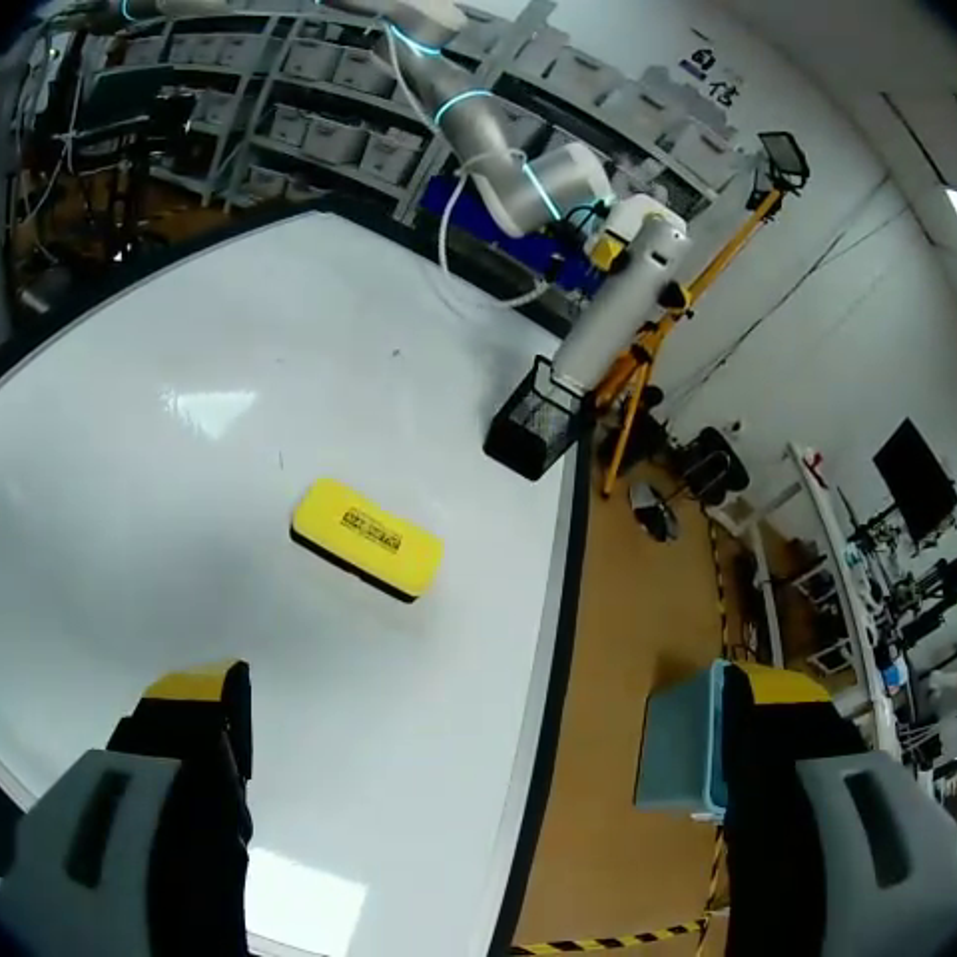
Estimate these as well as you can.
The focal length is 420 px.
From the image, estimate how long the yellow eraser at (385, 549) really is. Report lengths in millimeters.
112 millimeters
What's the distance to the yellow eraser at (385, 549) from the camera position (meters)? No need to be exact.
0.29 meters
